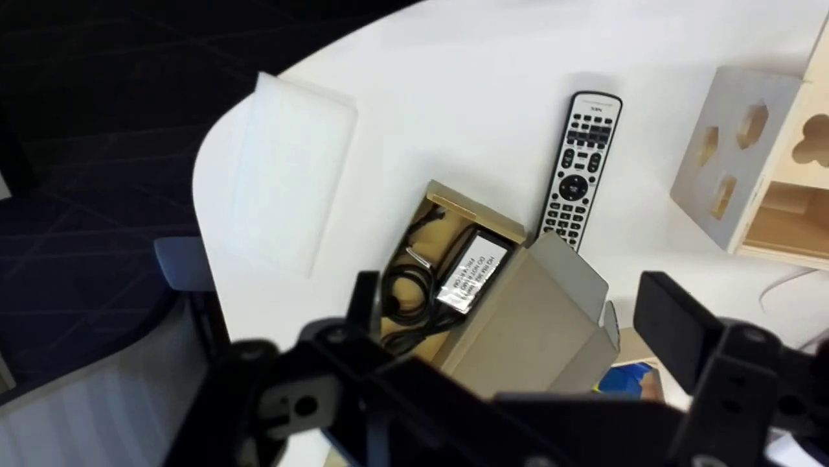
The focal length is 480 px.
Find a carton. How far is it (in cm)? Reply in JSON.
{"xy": [524, 323], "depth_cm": 51.2}
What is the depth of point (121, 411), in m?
0.79
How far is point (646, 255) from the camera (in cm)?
54.9
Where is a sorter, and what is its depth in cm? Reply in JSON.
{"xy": [755, 170], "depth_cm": 37.7}
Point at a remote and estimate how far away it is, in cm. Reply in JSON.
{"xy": [579, 172], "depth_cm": 50.0}
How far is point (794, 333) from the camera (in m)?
0.56
